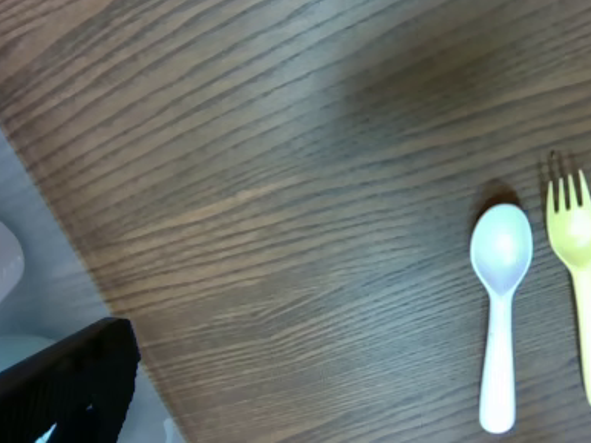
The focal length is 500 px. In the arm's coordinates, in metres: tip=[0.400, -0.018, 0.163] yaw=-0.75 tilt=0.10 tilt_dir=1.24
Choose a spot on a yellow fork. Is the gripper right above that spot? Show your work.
Yellow fork: at (571, 219)
Going straight down, the gripper lands at: (379, 123)
Error right in the image ≈ 0.100 m
Error up in the image ≈ -0.047 m
Image right, in the arm's axes = (cos(yaw), sin(yaw)) = (cos(-0.75), sin(-0.75)) = (0.732, -0.682)
Image up, in the arm's axes = (-sin(yaw), cos(yaw)) = (0.682, 0.732)
Move = error right · image right + error up · image up = 0.100 · (0.732, -0.682) + (-0.047) · (0.682, 0.732) = (0.041, -0.103) m
Goal = tip + move = (0.400, -0.018) + (0.041, -0.103) = (0.441, -0.121) m
Distance to move = √(0.041² + (-0.103)²) = 0.111 m
Lined up (within 0.02 m)? 0.111 ≥ 0.02, so no
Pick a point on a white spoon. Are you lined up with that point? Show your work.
White spoon: at (502, 230)
Going straight down, the gripper lands at: (379, 123)
Error right in the image ≈ 0.065 m
Error up in the image ≈ -0.053 m
Image right, in the arm's axes = (cos(yaw), sin(yaw)) = (cos(-0.75), sin(-0.75)) = (0.732, -0.682)
Image up, in the arm's axes = (-sin(yaw), cos(yaw)) = (0.682, 0.732)
Move = error right · image right + error up · image up = 0.065 · (0.732, -0.682) + (-0.053) · (0.682, 0.732) = (0.011, -0.083) m
Goal = tip + move = (0.400, -0.018) + (0.011, -0.083) = (0.411, -0.101) m
Distance to move = √(0.011² + (-0.083)²) = 0.084 m
Lined up (within 0.02 m)? 0.084 ≥ 0.02, so no
